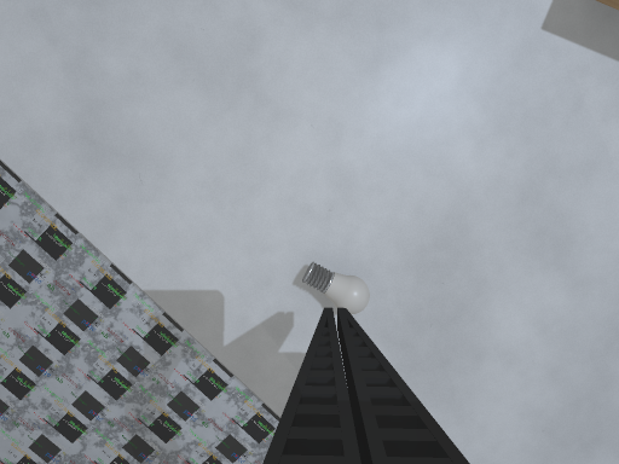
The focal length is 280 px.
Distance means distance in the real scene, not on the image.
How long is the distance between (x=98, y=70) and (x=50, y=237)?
1.047 m

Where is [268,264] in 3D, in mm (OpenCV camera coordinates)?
(-25, 20, 173)

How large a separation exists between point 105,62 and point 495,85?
0.223 metres

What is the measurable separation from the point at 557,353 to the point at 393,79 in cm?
20.2

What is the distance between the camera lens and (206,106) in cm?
16.2

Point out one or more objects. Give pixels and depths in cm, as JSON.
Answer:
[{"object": "bulb", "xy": [339, 288], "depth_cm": 15.5}]

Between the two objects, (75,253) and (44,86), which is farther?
(75,253)

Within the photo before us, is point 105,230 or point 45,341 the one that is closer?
point 105,230

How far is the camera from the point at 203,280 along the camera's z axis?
173mm

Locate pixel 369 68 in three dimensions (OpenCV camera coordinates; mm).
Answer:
(34, -94, 161)

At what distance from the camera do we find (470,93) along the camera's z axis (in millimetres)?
163

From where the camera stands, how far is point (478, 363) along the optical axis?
0.595 ft

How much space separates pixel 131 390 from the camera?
97.1cm

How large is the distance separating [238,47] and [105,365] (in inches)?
46.44

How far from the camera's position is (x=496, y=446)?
18.8cm

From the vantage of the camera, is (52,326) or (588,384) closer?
(588,384)

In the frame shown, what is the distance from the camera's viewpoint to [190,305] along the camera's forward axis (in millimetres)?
175

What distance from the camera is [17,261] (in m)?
0.916
